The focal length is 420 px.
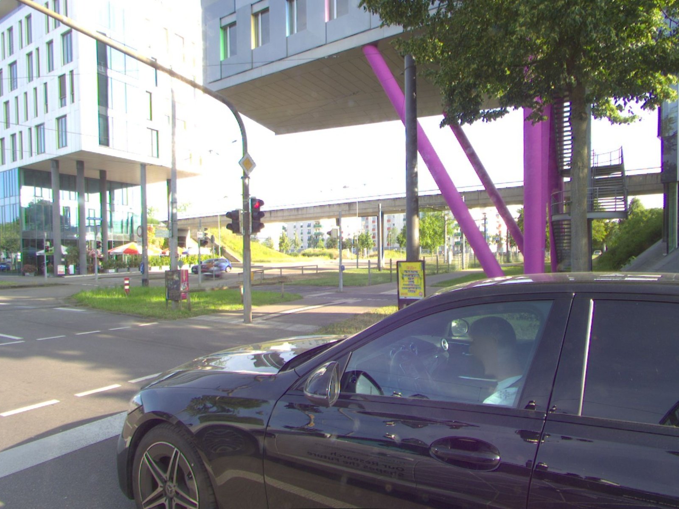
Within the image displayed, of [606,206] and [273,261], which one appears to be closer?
[606,206]

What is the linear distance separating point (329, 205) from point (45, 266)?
29239mm

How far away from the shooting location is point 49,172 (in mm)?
45087

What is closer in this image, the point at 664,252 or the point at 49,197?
the point at 664,252

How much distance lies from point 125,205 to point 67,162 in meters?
11.5

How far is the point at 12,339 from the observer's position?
813 centimetres

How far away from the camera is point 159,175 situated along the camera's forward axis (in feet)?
158

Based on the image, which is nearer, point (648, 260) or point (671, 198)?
point (671, 198)

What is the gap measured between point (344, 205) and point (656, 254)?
30729mm

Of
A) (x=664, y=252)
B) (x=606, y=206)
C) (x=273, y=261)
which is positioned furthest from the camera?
(x=273, y=261)

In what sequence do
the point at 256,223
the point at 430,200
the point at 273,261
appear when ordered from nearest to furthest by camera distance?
1. the point at 256,223
2. the point at 430,200
3. the point at 273,261

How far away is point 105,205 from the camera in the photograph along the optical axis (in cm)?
4450

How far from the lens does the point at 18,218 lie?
43.2 metres

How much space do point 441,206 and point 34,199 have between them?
1659 inches

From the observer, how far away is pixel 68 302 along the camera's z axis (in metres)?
15.0

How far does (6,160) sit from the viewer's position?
4507 cm

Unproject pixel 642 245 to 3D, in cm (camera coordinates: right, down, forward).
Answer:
(2041, -57, 2822)

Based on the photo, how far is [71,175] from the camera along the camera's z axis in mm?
46752

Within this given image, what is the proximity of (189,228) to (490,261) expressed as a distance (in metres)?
56.0

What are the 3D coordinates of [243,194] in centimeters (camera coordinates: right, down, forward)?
(-236, -142, 1027)

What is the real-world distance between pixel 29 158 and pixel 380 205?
35.1 m

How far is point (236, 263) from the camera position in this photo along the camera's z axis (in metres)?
61.0

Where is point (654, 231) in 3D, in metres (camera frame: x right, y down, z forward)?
(21.03, -1.44, 27.98)
